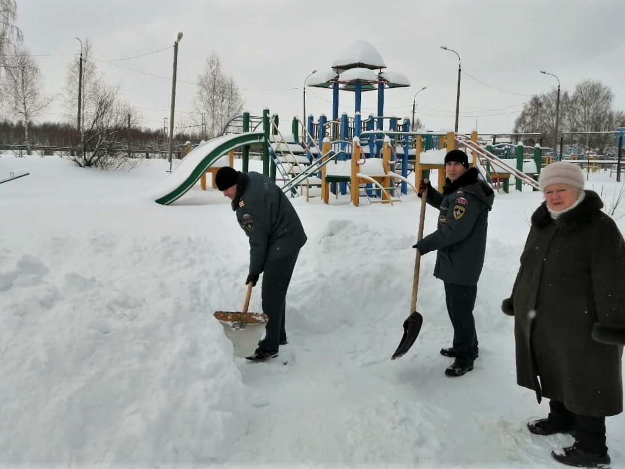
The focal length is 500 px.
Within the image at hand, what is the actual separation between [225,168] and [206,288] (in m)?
1.40

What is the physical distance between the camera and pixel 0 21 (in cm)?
1475

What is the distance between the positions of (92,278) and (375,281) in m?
2.65

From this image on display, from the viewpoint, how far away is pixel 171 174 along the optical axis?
477 inches

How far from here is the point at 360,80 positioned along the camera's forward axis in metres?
14.7

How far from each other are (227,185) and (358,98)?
12.0 meters

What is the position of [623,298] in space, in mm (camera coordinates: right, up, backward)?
(1409, -292, -2322)

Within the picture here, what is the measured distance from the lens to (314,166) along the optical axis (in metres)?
11.6

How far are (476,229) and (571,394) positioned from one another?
1325mm

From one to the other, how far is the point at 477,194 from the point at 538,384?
1301 millimetres

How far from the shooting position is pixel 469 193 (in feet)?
11.4

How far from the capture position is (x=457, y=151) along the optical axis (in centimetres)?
362

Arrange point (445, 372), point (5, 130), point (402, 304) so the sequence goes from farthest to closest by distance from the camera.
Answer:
1. point (5, 130)
2. point (402, 304)
3. point (445, 372)

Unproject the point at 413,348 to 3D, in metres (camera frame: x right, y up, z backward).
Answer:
(0.84, -0.94, -4.18)

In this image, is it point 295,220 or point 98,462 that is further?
point 295,220

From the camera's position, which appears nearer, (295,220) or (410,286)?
(295,220)

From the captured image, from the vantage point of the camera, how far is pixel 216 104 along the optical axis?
3391cm

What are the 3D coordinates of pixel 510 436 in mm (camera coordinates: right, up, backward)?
(1114, -1138, -2864)

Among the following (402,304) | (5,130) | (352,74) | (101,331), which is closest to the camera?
(101,331)

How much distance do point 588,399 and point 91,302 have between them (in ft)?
9.61

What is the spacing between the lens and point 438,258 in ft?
12.3

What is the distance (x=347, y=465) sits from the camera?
8.36ft

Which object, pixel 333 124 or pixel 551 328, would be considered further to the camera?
pixel 333 124
